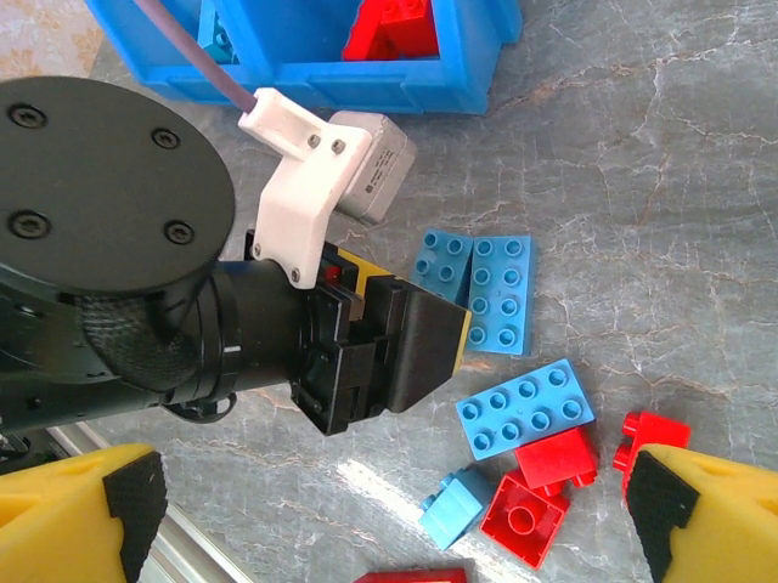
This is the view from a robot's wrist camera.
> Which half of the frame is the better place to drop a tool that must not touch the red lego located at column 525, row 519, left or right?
left
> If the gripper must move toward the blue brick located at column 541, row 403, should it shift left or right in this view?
right
